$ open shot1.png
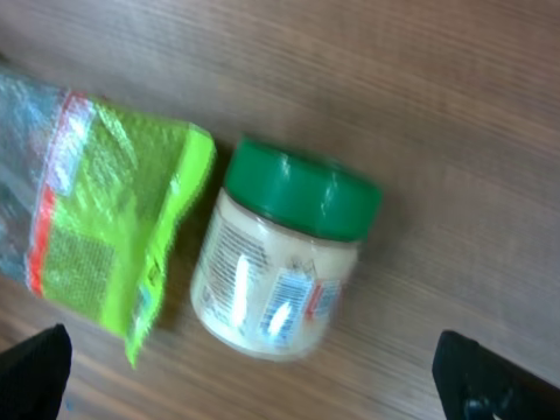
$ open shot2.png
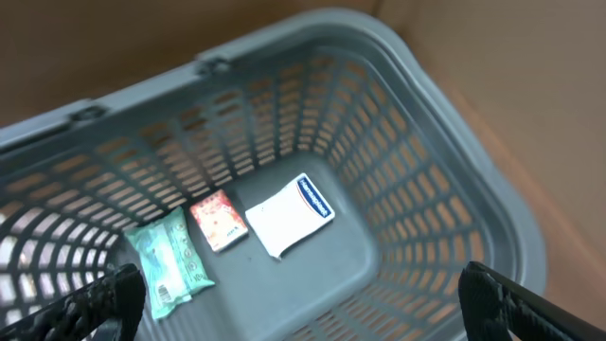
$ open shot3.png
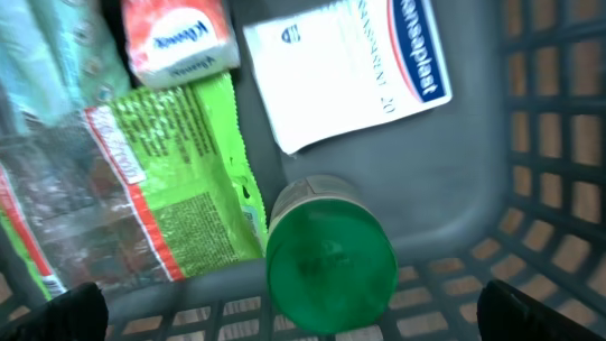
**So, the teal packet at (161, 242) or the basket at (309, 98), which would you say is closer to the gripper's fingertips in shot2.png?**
basket

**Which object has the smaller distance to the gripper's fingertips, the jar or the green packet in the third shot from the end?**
jar

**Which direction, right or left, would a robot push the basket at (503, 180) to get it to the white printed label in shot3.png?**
left

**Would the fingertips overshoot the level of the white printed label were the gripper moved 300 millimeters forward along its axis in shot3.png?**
Yes.

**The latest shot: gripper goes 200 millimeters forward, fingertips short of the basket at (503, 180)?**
No.

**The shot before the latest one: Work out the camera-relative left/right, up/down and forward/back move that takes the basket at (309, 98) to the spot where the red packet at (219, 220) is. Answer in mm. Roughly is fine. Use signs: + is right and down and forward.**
-124, 156, 60

